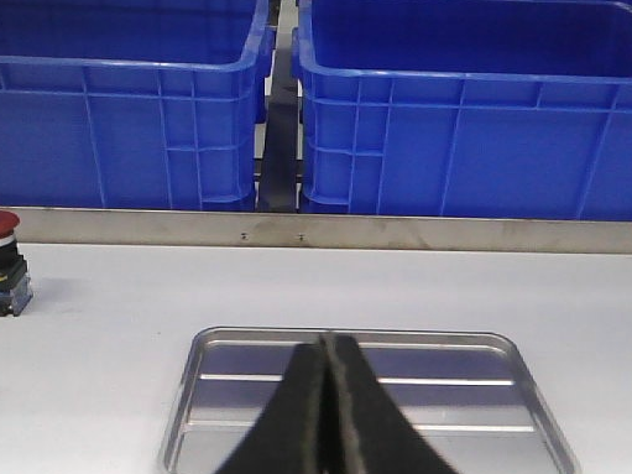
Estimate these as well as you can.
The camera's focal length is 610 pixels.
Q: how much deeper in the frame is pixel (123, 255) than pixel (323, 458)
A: 49.5 centimeters
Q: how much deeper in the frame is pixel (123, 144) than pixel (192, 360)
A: 13.2 centimeters
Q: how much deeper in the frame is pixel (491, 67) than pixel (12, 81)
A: 30.7 centimeters
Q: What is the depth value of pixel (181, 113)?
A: 54.3 centimeters
